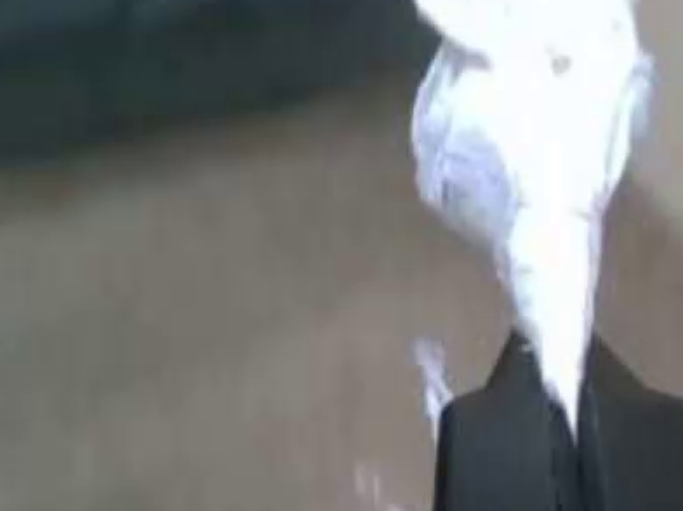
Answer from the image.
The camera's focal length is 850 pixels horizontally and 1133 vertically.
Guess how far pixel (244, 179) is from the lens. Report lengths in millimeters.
about 851mm

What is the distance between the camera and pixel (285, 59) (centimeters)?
about 93.0cm

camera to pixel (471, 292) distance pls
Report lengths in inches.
about 29.9in

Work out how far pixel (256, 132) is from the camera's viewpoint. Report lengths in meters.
about 0.902m

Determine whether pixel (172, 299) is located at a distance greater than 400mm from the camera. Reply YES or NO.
YES

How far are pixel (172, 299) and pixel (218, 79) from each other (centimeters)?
about 23.3cm

